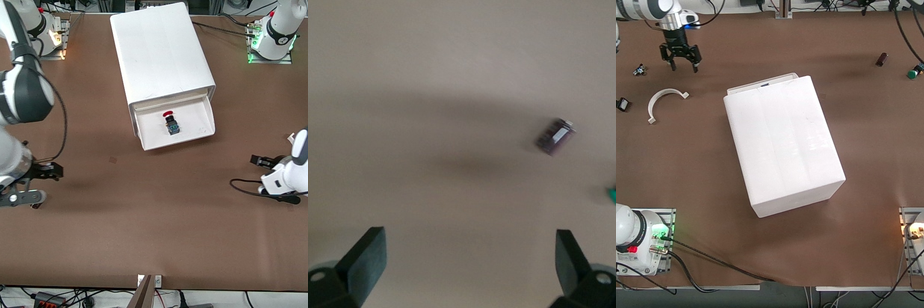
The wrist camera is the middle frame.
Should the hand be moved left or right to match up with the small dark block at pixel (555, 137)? Hmm, right.
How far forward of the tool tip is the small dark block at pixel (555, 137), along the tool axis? Still 0.259 metres.
